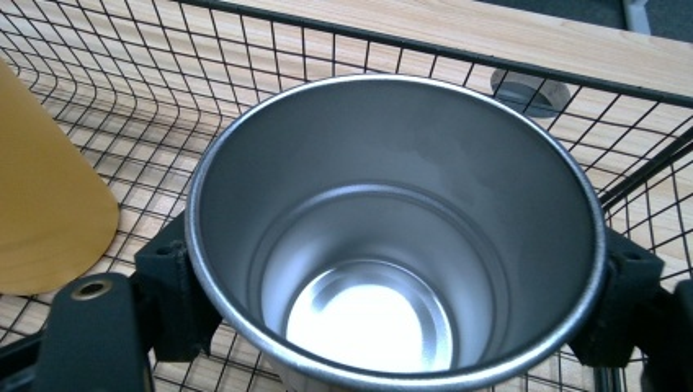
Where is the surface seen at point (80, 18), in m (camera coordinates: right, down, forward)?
(-0.183, -0.122, 0.243)

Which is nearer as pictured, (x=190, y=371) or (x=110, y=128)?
(x=190, y=371)

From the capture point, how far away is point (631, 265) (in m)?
0.063

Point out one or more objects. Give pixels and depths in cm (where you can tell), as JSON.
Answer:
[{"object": "steel cup", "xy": [393, 245]}, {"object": "orange cup", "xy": [41, 188], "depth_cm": 11.9}]

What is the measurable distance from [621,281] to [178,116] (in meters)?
0.210

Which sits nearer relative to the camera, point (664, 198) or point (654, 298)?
point (654, 298)

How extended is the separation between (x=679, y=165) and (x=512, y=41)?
12.6 cm

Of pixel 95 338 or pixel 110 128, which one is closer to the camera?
pixel 95 338

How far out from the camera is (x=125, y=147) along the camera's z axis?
0.190 m

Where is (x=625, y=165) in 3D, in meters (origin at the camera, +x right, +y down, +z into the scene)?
(0.157, -0.017, 0.198)

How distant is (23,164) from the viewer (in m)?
0.111

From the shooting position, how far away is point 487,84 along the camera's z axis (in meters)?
0.227

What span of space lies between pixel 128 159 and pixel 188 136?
32 mm

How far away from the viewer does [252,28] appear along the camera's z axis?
0.802ft

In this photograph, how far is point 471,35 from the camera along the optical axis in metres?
0.250

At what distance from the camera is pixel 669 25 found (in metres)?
1.306

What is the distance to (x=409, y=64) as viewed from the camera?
23.4 cm

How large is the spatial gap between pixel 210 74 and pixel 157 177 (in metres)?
0.078
